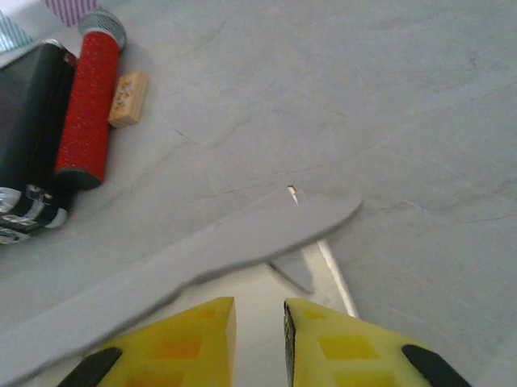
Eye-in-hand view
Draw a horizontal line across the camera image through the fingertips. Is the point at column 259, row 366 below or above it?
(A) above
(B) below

B

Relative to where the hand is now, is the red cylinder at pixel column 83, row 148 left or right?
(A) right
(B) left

B

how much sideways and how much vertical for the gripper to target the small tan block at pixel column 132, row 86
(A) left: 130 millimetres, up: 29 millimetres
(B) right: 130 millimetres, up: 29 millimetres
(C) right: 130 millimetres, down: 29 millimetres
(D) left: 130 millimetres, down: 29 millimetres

A

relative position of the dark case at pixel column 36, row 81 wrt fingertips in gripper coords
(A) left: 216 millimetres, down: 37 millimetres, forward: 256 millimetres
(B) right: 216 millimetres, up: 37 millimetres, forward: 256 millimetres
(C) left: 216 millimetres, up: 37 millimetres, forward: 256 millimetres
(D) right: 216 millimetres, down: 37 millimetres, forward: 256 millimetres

C

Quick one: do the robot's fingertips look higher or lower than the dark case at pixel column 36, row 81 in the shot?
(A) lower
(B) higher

A

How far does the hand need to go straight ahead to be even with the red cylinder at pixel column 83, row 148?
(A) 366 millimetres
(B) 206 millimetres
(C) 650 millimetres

B

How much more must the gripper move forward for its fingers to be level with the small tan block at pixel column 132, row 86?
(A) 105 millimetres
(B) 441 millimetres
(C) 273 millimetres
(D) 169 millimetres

C

